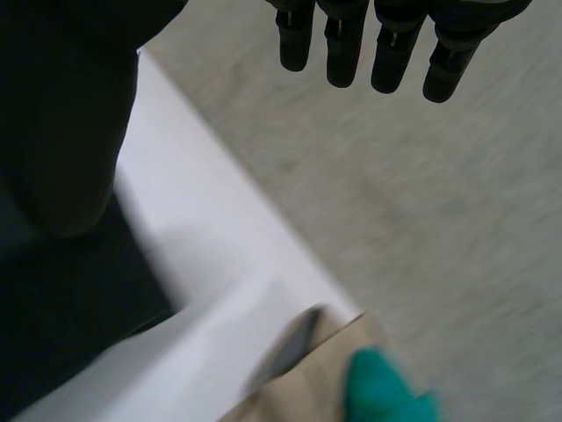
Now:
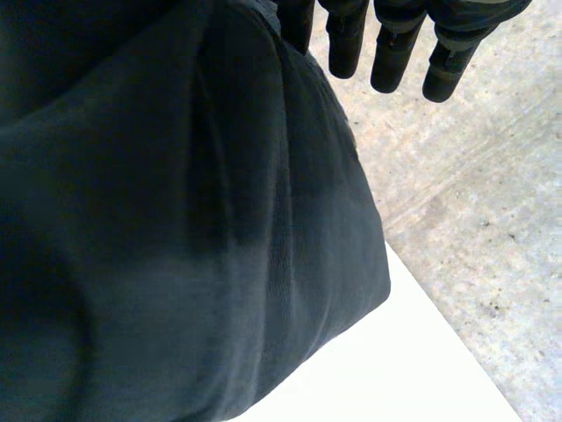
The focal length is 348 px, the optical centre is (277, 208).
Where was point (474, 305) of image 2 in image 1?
[273, 164]
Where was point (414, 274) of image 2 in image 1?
[224, 143]
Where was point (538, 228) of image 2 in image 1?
[320, 87]
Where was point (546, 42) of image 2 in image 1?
out of view
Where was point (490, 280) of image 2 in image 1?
[284, 140]
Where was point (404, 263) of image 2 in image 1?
[214, 133]
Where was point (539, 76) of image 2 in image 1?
out of view
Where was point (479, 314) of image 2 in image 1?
[277, 171]
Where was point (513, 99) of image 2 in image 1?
out of view
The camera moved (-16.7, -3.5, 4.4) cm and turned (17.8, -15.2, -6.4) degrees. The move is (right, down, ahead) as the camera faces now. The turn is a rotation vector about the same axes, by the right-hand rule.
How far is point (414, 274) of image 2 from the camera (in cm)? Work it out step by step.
Same point in image 1: (224, 143)
Lens distortion: small
Corrected for the turn = (224, 143) rotated by (-17.8, 15.2, 6.4) degrees = (319, 252)
Parallax in x = 319 - 414 = -95 px
Pixels from centre = 319 - 277 = 42 px
Depth = (focal length · move right - pixels from centre · move ahead) / parallax = (348 · (-16.7) - 42 · 4.4) / (-95) = (-5811.6 - 184.8) / (-95) = -5996.4 / (-95) = 63.1 cm
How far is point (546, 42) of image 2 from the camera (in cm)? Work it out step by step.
Same point in image 1: out of view, so can't triangulate
Estimated depth ≈ 56.9 cm
